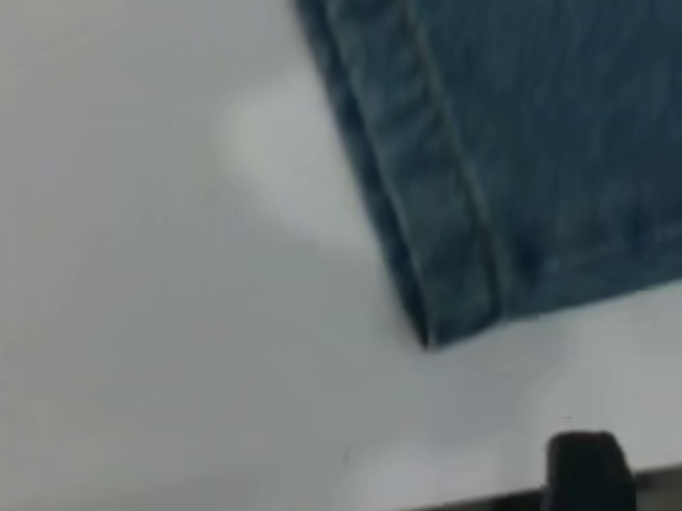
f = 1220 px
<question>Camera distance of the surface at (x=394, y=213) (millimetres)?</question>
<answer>213</answer>
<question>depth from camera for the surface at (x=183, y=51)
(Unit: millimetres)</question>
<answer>203</answer>
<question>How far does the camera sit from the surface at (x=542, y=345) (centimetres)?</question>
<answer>22.0</answer>
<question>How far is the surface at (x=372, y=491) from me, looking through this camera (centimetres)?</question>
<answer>21.8</answer>
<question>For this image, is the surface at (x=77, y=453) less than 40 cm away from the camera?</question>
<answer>Yes</answer>
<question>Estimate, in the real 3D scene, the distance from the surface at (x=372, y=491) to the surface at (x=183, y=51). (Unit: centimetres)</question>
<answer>8.3</answer>
